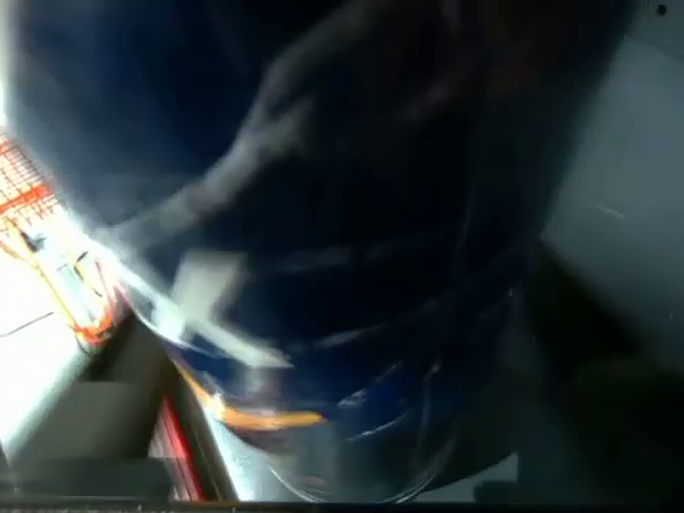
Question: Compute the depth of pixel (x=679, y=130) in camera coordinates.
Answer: Approximately 23.0 centimeters.

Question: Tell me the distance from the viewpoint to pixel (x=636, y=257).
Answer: Approximately 19.4 centimeters.

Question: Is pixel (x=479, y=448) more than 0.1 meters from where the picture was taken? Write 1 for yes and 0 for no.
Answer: 1

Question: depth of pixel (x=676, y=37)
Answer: Approximately 24.8 centimeters.

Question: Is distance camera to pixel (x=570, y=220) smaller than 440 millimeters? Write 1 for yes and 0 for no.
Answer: 1

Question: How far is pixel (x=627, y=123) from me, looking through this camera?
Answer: Approximately 23.7 centimeters.

